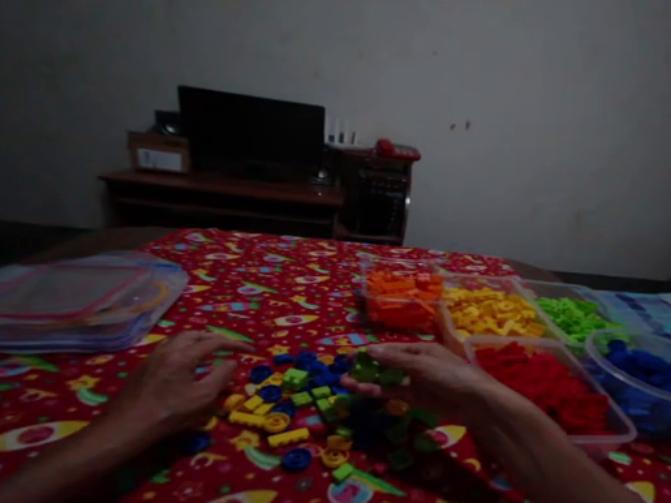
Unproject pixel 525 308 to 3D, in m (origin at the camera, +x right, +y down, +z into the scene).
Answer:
(0.266, 0.104, 0.531)

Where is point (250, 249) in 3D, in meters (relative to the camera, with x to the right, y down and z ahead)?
(-0.148, 0.001, 0.802)

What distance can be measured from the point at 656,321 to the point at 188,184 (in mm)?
1818

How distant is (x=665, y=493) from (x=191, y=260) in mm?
722

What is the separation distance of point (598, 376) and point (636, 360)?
0.201 feet

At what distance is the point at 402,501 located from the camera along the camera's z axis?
26.9cm

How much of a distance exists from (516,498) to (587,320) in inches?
13.49

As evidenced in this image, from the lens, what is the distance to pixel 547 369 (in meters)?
0.367

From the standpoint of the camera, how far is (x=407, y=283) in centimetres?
54.1

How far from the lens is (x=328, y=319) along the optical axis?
549 millimetres

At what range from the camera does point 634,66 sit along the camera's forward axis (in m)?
1.661

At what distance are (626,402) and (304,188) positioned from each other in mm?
1724

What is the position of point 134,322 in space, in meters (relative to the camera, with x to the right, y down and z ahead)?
(-0.210, 0.104, 0.479)

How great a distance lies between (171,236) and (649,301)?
1556 millimetres

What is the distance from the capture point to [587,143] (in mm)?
1839

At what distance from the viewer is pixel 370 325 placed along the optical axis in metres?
0.531

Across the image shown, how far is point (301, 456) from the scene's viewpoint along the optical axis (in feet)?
1.013

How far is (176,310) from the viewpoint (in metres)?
0.549
